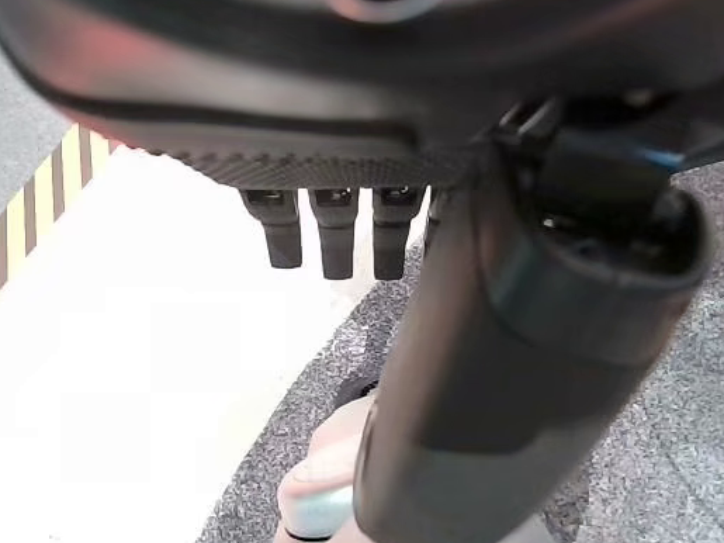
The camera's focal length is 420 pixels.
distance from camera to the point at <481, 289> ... 3 inches.
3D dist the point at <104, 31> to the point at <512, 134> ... 2 inches.
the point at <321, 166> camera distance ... 3 inches.
